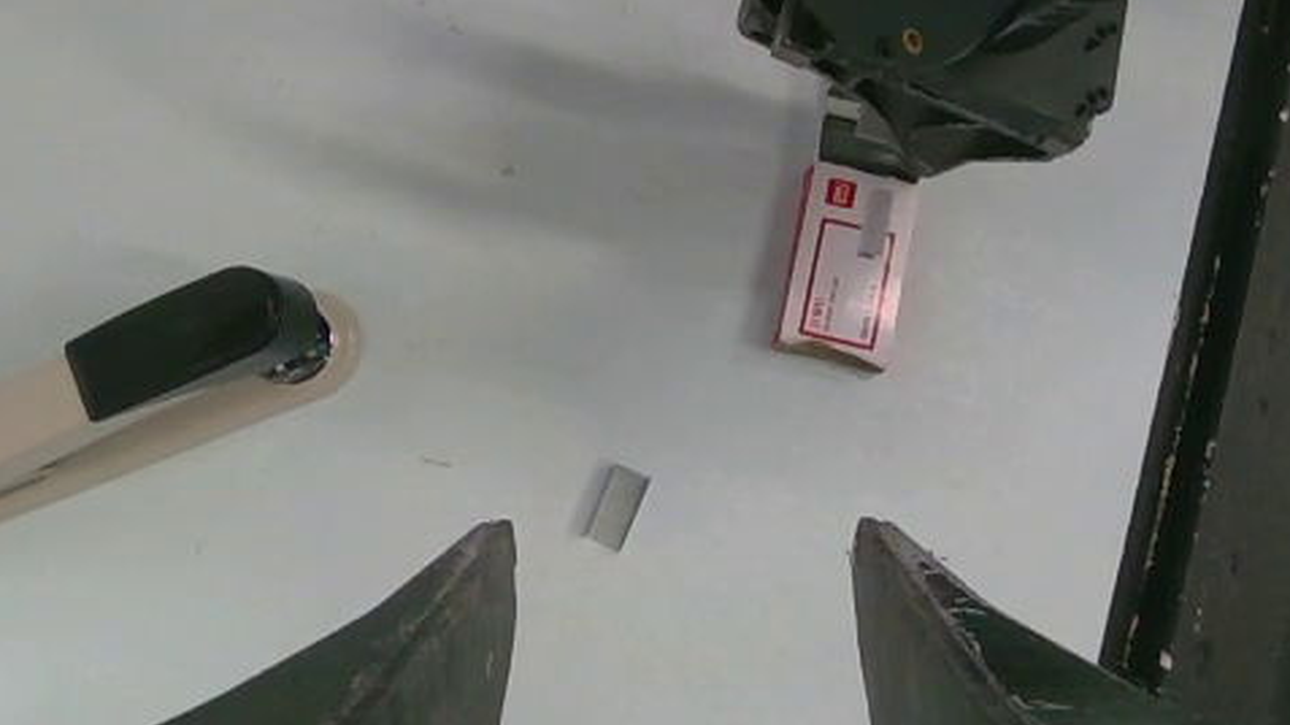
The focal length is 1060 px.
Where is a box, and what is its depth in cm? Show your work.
Pixel: (855, 215)
Edge pixels: (831, 359), (866, 173)
Size in pixels = √((866 − 831)² + (359 − 173)²) = 189 px
Actual size ≈ 6.6 cm
Distance = focal length × actual size / size in pixels = 1060 × 6.6 / 189 = 37.0 cm
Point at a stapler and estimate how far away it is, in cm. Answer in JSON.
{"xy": [236, 350], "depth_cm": 27.7}
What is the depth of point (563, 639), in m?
0.334
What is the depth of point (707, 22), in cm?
37.7
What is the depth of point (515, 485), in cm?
34.1
